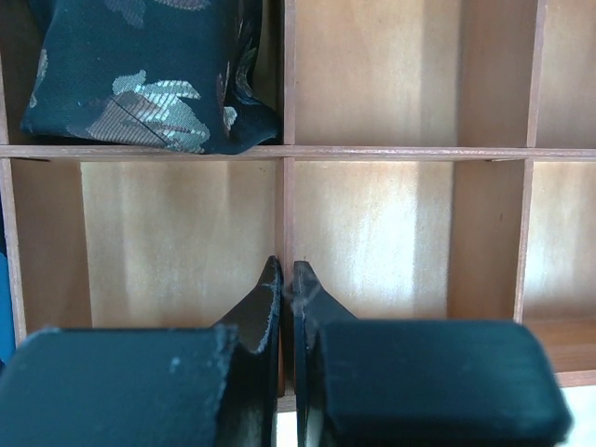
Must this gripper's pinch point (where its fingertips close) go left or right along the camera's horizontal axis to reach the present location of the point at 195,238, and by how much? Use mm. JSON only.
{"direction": "left", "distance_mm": 42}

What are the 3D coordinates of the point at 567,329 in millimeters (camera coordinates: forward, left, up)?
(178, -133, -51)

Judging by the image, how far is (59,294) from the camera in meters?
0.134

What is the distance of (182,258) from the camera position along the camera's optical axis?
16.0cm

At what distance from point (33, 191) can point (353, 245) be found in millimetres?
125

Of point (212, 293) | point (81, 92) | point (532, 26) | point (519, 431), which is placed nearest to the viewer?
point (519, 431)

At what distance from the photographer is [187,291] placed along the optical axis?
162 millimetres

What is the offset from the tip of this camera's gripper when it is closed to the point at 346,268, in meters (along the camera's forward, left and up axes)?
(0.020, -0.026, -0.002)

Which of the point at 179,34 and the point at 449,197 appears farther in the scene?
the point at 449,197

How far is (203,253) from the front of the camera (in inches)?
6.34

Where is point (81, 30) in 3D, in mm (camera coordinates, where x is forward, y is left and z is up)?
(100, 60, 54)

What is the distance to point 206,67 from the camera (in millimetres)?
103

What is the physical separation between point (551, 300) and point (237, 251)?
0.161m

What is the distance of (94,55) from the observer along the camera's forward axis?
10.0 centimetres

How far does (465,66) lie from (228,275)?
0.142 m

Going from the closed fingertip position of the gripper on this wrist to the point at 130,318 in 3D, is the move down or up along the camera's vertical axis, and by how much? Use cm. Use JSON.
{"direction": "down", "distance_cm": 2.2}

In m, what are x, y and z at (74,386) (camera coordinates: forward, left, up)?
(0.031, 0.019, -0.014)

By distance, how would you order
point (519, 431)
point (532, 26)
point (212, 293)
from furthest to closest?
1. point (212, 293)
2. point (532, 26)
3. point (519, 431)

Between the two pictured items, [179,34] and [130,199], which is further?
[130,199]

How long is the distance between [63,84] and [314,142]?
0.092 meters

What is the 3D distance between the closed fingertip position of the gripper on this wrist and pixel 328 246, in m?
0.026

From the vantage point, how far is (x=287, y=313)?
121mm

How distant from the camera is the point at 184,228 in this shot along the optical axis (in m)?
0.159

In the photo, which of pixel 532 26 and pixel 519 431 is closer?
pixel 519 431

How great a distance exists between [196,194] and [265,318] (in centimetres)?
8.6

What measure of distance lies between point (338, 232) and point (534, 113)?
0.289 feet

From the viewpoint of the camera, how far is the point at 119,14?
0.330ft
